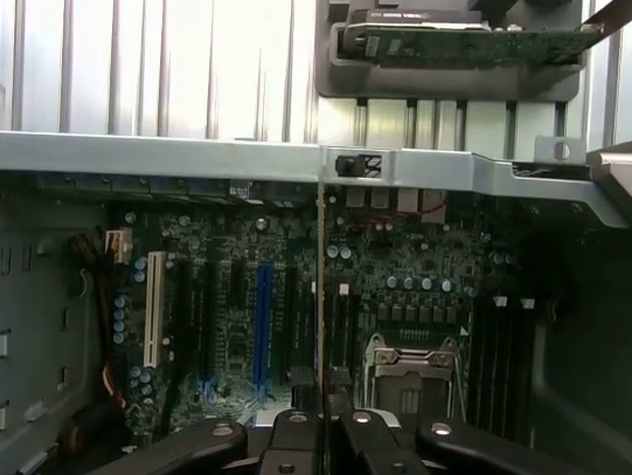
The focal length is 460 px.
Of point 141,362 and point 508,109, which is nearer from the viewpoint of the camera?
point 141,362

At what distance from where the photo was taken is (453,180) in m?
0.202

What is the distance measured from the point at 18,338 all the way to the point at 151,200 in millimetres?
138

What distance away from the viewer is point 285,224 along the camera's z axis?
13.82 inches

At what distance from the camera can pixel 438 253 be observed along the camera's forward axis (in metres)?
0.354

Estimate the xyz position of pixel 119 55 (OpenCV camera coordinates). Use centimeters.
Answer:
(-15.7, -14.6, 36.2)

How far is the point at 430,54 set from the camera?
322mm

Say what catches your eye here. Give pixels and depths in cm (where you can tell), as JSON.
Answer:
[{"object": "motherboard", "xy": [231, 294], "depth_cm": 34.9}, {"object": "screws", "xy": [356, 417], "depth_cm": 11.3}, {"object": "ram", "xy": [323, 307]}]

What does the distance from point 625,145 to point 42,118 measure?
399 millimetres

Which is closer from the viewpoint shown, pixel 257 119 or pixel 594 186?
pixel 594 186

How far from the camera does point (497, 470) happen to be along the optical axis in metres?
0.089

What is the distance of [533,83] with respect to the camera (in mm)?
358

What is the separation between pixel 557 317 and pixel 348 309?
150mm

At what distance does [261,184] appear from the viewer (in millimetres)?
236

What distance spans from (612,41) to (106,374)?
0.467m

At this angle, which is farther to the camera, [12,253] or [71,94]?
[71,94]

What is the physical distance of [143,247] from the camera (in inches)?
13.66

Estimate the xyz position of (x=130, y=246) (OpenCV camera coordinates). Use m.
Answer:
(-0.139, 0.007, 0.340)
